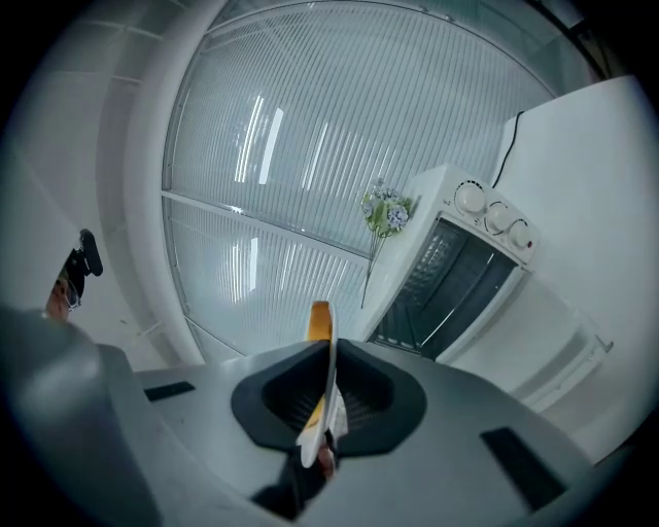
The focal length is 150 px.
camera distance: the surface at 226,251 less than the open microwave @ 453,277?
nope
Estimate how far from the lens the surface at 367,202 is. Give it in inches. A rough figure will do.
13 in
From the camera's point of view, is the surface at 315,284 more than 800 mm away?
nope
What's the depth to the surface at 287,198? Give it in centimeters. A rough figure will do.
54 cm
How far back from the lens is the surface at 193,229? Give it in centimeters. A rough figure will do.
70 cm
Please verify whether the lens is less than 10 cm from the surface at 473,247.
nope
